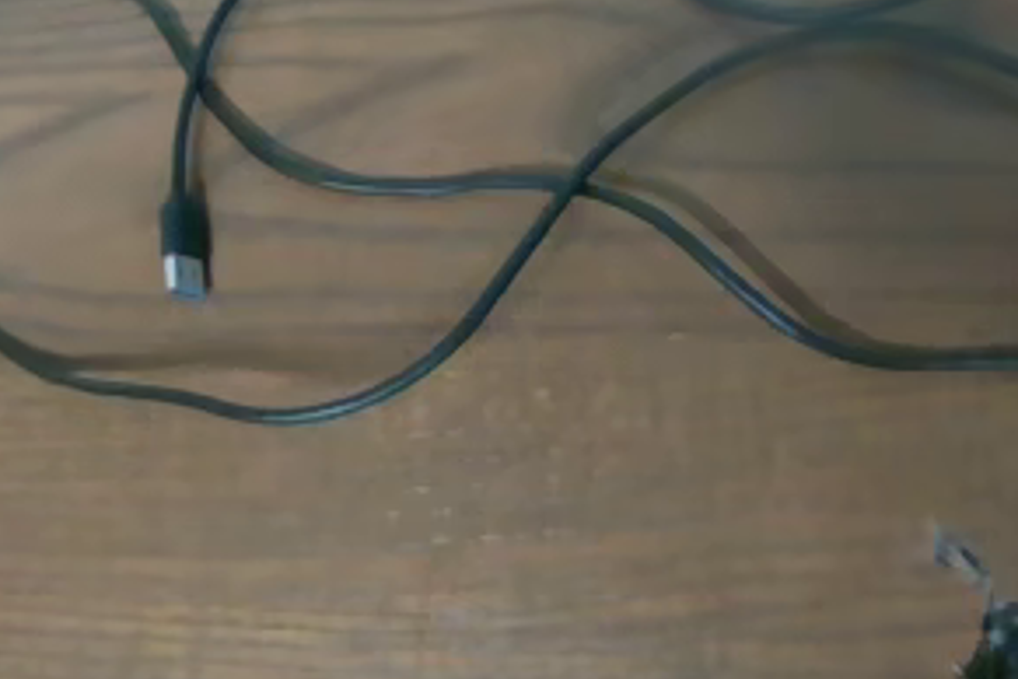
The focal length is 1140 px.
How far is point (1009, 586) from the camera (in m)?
0.276
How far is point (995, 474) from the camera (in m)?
0.284
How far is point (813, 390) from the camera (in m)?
0.303
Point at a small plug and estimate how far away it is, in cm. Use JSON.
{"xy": [183, 222], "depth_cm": 36.8}
